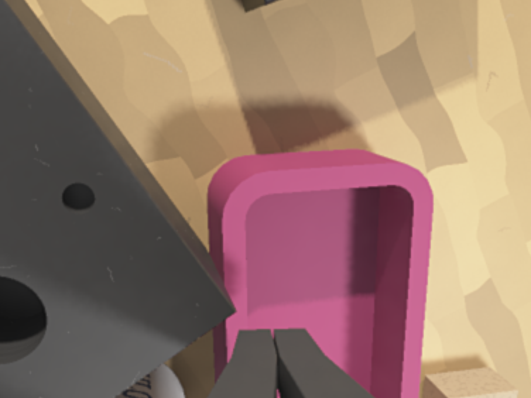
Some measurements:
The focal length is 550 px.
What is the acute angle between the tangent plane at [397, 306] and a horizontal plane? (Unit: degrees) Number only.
90
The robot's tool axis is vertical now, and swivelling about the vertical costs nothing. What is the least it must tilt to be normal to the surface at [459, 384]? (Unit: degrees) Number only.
90
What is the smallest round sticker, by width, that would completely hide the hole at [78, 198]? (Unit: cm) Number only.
0.8
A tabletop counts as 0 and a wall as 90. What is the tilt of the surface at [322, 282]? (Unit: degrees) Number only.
0
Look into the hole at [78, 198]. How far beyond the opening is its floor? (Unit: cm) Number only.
0.5
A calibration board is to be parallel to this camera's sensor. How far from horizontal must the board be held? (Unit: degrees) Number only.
20
